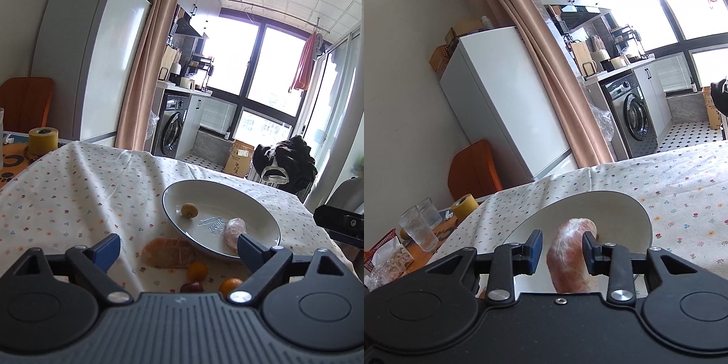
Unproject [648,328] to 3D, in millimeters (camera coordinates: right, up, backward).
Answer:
(26, -38, -39)

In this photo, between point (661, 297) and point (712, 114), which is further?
point (712, 114)

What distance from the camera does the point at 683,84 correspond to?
1.924 m

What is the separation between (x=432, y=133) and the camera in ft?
3.997

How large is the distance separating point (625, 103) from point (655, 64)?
113.7cm

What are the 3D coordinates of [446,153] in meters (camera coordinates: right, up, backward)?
(-0.672, 0.189, -1.287)

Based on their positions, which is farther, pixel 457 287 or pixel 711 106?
pixel 711 106

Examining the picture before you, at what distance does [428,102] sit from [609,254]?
4.877ft

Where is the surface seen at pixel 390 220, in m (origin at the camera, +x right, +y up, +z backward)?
(-0.978, -0.235, -1.023)

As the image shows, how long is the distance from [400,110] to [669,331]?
4.969ft

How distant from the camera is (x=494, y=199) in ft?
1.911

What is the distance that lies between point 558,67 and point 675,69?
1831mm

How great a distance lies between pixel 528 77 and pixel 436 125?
0.692 meters

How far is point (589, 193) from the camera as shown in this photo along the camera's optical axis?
299 mm

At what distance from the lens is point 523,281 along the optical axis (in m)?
0.223

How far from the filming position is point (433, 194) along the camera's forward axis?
123.6cm

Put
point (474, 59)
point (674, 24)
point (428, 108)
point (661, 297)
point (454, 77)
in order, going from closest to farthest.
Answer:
point (661, 297)
point (474, 59)
point (454, 77)
point (428, 108)
point (674, 24)

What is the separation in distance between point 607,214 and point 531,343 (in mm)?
241

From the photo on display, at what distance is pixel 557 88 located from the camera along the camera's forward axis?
1109 mm

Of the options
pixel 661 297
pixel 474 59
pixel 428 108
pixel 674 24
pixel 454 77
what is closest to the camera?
pixel 661 297

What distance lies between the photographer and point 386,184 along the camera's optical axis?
3.344 feet

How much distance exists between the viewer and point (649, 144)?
1.752 meters

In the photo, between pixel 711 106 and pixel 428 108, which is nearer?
pixel 428 108
